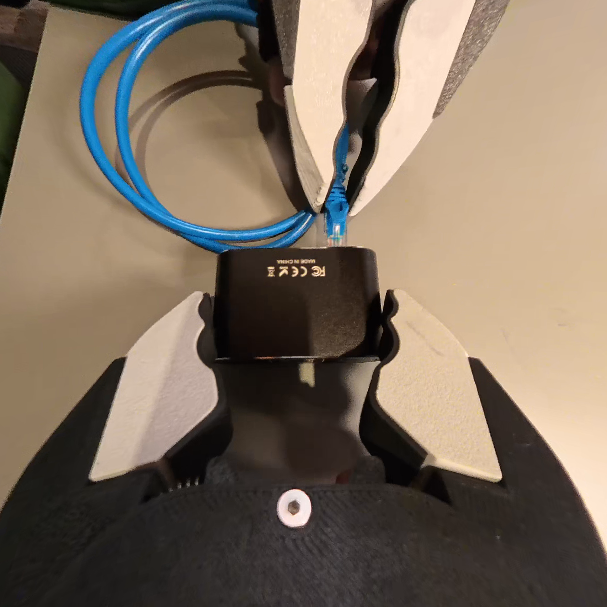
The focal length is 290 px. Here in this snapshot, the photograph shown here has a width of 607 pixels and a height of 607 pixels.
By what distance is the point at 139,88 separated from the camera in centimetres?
19.5

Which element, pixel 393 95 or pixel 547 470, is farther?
pixel 393 95

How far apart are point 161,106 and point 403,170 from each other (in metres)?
0.164

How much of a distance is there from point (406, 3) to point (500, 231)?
0.411 feet

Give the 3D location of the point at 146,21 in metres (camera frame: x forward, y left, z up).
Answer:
(0.151, 0.081, 0.146)

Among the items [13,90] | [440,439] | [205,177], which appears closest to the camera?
[440,439]

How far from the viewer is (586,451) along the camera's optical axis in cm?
14.3

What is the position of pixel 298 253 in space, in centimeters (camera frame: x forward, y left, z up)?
(13.1, 0.2, 2.3)

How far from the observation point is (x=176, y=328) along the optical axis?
100 mm

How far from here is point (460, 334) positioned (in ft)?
0.518

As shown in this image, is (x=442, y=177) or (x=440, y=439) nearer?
(x=440, y=439)

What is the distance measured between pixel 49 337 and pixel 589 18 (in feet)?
1.423

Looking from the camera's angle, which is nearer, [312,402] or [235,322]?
[235,322]

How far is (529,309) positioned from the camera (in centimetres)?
16.3

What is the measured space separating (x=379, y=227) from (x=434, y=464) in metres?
0.140

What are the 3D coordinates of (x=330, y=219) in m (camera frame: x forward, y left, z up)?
(0.145, -0.014, 0.042)

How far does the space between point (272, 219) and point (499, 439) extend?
0.149 metres

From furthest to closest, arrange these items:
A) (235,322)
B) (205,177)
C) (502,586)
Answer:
1. (205,177)
2. (235,322)
3. (502,586)

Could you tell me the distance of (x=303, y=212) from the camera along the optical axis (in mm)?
167

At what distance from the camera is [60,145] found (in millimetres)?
180

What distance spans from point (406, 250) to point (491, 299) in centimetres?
5.5

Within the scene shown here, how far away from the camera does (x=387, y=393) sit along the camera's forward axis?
75mm

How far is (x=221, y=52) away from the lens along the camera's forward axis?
0.677 ft
